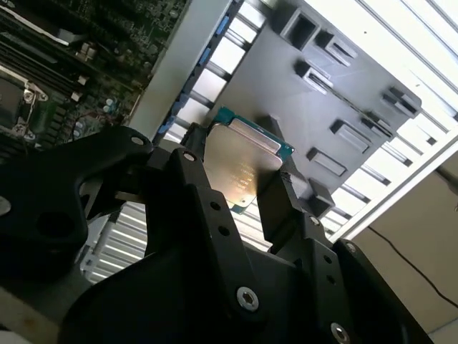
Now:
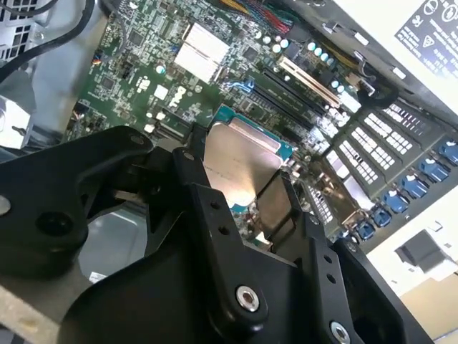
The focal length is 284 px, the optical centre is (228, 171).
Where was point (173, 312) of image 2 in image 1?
on the gripper
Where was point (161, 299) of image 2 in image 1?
on the gripper
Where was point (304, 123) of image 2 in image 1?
[127, 12]
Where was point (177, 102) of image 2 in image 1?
out of view
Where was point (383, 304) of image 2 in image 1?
on the gripper
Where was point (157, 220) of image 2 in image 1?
on the gripper
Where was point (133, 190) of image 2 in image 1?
on the gripper
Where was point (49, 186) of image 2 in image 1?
on the gripper
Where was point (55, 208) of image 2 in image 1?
on the gripper
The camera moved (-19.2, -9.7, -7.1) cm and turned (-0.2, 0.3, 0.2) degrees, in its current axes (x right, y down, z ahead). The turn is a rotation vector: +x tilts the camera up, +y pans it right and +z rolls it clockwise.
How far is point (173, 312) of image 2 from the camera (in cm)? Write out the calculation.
Same point in image 1: it moves with the camera, so can't triangulate
Depth by eye ~ 6.0 cm
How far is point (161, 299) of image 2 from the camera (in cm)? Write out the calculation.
Same point in image 1: it moves with the camera, so can't triangulate
Depth by eye ~ 6.2 cm
